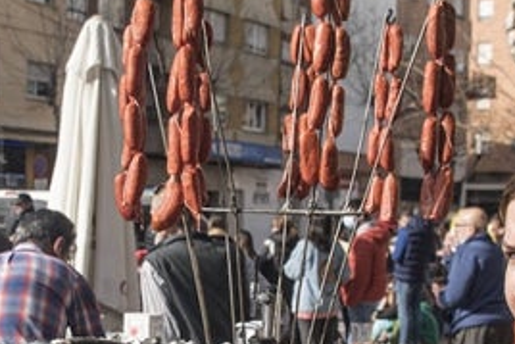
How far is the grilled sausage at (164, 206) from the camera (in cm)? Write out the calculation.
Endpoints: (170, 180), (158, 232)
True size ≈ 19.8 cm
Apparent size = sqrt((170 - 158)^2 + (232 - 180)^2) = 53 px
Focal length ≈ 1140 px
Depth = focal length * true size / apparent size = 1140 * 19.8 / 53 = 425.9 cm
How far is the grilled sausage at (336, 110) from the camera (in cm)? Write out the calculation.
Endpoints: (338, 83), (335, 137)
True size ≈ 22.8 cm
Apparent size = sqrt((338 - 335)^2 + (137 - 83)^2) = 54 px
Depth = focal length * true size / apparent size = 1140 * 22.8 / 54 = 481.3 cm
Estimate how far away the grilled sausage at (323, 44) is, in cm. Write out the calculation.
Endpoints: (325, 21), (321, 73)
True size ≈ 20.0 cm
Apparent size = sqrt((325 - 321)^2 + (73 - 21)^2) = 52 px
Depth = focal length * true size / apparent size = 1140 * 20.0 / 52 = 438.5 cm
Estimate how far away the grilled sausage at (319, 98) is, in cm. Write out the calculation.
Endpoints: (322, 74), (313, 128)
True size ≈ 21.1 cm
Apparent size = sqrt((322 - 313)^2 + (128 - 74)^2) = 55 px
Depth = focal length * true size / apparent size = 1140 * 21.1 / 55 = 437.3 cm
